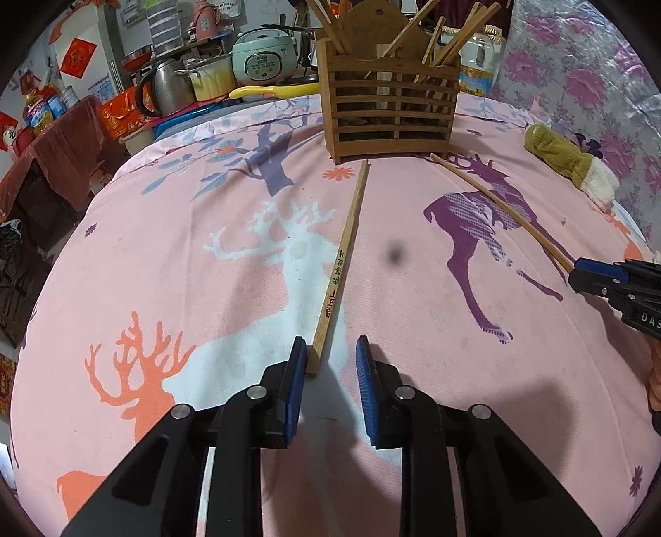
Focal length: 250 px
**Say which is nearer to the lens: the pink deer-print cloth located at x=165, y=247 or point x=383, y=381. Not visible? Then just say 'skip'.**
Point x=383, y=381.

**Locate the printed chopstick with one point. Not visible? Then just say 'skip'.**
x=342, y=256

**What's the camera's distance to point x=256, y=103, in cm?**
Around 52.3 centimetres.

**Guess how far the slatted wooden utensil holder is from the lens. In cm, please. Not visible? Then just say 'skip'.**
Around 21.1 centimetres.

